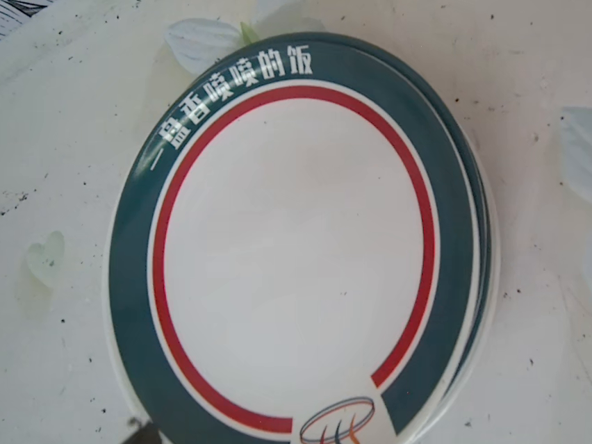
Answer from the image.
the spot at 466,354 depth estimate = 17.3 cm
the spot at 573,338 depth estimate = 18.1 cm
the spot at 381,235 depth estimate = 19.8 cm
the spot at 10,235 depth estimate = 36.4 cm
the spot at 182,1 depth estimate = 31.2 cm
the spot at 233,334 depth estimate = 23.0 cm
